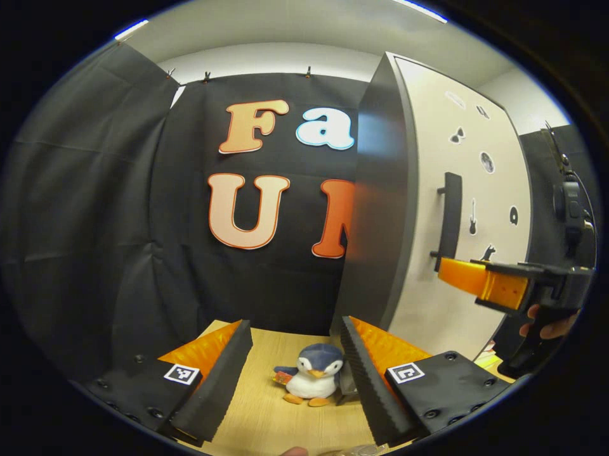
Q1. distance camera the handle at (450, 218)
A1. 21.6 cm

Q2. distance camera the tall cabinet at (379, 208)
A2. 36.2 cm

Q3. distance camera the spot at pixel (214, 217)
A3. 71.7 cm

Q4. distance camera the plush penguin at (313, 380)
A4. 33.0 cm

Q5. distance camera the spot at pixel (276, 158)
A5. 72.4 cm

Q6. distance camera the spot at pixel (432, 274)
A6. 23.8 cm

